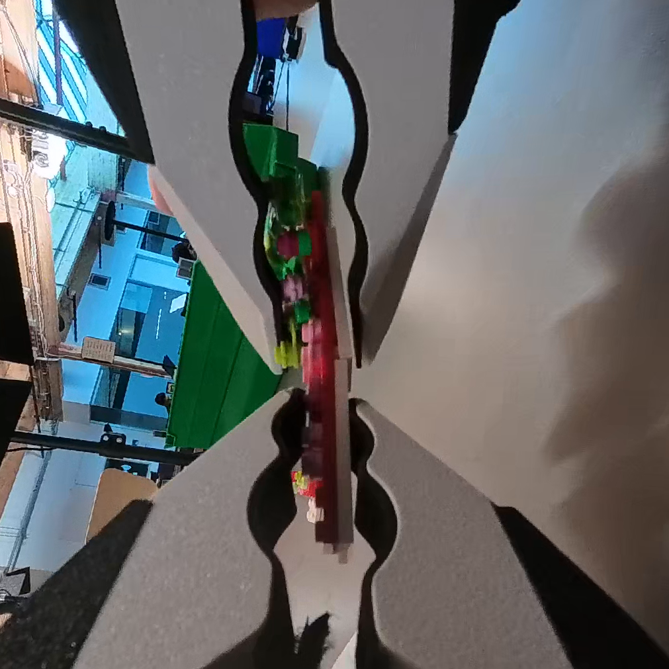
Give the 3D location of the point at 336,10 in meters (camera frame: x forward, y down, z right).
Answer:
(0.126, -0.062, 0.000)

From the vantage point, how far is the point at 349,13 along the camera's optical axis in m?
0.126

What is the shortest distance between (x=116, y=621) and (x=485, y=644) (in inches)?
1.97

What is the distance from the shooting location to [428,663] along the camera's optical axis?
6.0 centimetres

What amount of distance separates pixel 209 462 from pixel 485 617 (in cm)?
5.8

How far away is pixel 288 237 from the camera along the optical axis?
151 mm

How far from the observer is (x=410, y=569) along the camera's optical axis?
3.00 inches

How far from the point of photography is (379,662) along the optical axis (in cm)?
6.3

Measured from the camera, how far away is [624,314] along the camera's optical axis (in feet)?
0.445

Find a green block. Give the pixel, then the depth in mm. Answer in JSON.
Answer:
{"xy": [212, 369], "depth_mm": 523}

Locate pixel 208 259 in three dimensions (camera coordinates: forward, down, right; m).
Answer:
(0.145, -0.017, -0.033)

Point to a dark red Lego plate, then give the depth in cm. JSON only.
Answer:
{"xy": [329, 438], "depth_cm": 12.3}

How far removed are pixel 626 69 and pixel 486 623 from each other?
6.12 inches

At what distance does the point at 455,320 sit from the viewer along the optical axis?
21.9cm

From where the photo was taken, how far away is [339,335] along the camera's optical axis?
0.465 ft
